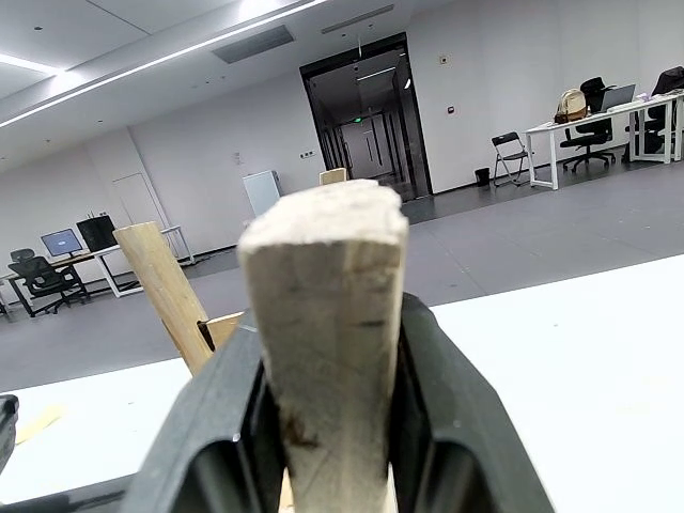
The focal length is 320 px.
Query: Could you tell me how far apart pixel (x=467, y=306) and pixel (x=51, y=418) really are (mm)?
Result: Roughly 526 mm
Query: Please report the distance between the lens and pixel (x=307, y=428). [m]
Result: Roughly 0.064 m
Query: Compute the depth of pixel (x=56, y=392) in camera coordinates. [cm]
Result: Roughly 45.7 cm
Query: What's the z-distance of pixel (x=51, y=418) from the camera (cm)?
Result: Roughly 39.9 cm
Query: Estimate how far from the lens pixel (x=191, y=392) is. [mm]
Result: Roughly 60 mm
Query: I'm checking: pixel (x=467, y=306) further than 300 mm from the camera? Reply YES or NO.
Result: YES
